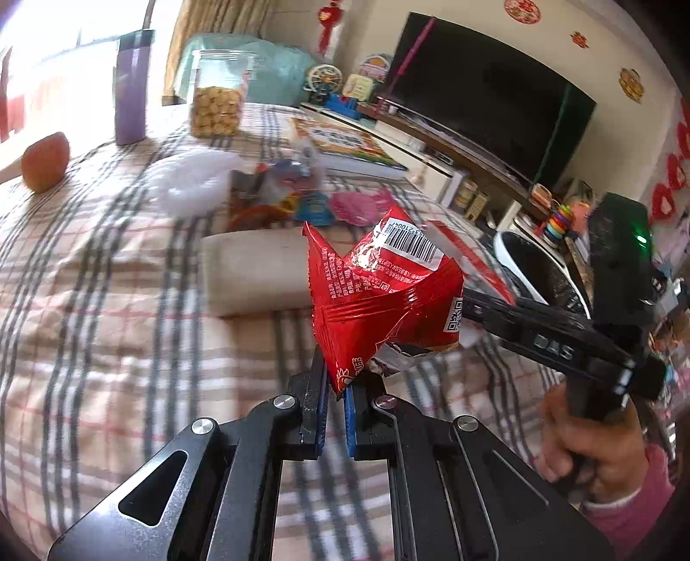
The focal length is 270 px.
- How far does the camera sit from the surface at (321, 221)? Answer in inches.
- 9.3 inches from the camera.
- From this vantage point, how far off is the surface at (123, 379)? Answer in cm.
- I'd estimate 11.0 centimetres.
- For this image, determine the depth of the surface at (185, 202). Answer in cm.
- The camera is 18.0 centimetres from the surface at (185, 202).
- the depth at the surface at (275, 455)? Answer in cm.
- Its depth is about 6.0 centimetres.
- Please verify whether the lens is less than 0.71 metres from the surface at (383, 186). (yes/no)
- Yes
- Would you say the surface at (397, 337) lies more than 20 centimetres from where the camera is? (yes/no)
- No
